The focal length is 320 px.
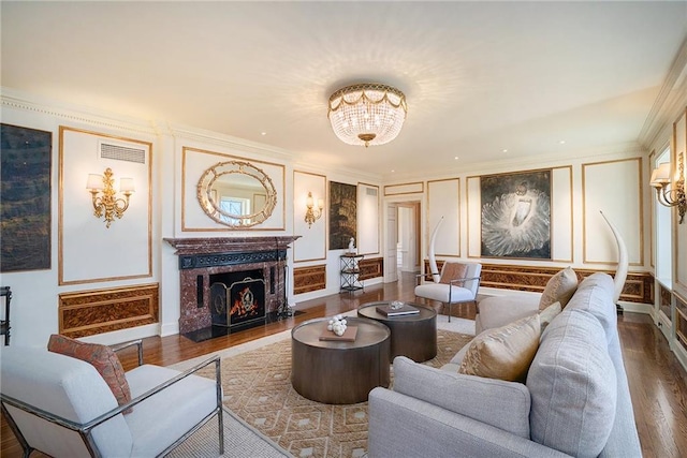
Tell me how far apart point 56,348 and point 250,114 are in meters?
2.96

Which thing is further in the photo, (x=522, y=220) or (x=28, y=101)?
(x=522, y=220)

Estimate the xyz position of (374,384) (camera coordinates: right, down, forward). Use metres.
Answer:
(0.24, 1.20, 2.49)

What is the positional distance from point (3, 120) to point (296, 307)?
14.1 ft

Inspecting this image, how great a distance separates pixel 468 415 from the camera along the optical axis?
1193 millimetres

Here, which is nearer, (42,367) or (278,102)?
(42,367)

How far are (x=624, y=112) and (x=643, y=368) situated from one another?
2.78 m

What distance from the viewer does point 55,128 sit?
346cm

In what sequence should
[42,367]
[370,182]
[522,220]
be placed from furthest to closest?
[370,182], [522,220], [42,367]

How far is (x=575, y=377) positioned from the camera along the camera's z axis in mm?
997

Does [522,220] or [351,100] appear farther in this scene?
[522,220]

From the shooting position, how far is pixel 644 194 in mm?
5000

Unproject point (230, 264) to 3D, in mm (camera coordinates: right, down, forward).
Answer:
(-1644, 514, 4684)

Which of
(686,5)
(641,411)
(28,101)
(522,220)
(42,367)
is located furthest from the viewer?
(522,220)

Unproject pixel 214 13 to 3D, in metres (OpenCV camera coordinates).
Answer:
(-0.83, -1.38, 2.06)

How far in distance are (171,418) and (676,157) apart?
4.94 m

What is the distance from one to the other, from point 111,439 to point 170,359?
2222 millimetres

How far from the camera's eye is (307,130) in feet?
14.4

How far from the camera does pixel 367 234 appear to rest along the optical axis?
764 centimetres

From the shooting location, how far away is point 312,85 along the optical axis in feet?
9.97

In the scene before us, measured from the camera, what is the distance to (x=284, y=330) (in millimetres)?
4293

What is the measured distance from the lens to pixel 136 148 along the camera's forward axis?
404 centimetres

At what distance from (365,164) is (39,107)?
4.88 m
